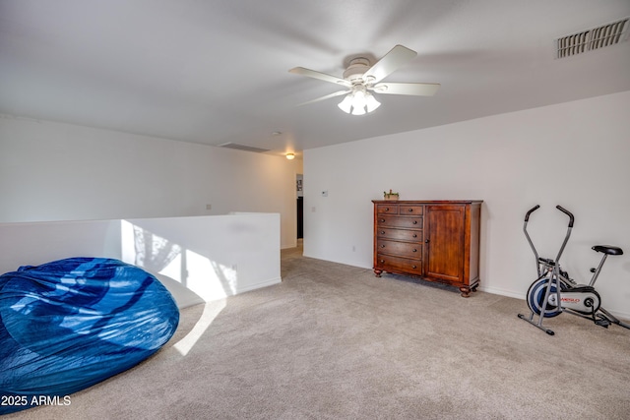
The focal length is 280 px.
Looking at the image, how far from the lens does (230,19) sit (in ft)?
6.00

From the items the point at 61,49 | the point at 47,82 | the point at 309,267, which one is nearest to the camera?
the point at 61,49

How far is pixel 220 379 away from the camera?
2.08 meters

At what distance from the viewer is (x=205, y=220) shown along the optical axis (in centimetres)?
374

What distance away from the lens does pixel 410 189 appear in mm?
4844

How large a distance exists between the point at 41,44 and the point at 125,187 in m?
3.18

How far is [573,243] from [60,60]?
222 inches

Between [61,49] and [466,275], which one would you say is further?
[466,275]

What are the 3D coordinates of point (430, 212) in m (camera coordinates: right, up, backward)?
(1.69, -0.04, -4.09)

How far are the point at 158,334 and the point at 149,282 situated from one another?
492 millimetres

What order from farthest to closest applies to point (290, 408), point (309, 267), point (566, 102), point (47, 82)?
point (309, 267) > point (566, 102) > point (47, 82) > point (290, 408)

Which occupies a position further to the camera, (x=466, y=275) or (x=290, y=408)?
(x=466, y=275)

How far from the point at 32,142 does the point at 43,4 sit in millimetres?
3416

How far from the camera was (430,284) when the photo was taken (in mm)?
4320

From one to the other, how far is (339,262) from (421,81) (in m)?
4.01

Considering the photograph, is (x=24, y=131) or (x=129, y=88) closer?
(x=129, y=88)

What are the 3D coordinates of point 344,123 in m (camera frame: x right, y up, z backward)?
(0.44, 1.33, -4.27)

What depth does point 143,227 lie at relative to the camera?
3.24 meters

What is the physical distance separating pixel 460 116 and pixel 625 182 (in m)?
1.93

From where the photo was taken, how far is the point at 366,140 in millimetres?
5414

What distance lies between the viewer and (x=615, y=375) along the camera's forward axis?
2113 mm

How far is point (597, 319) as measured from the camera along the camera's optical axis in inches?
118

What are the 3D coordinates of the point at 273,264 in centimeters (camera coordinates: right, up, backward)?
(-67, -87, -448)
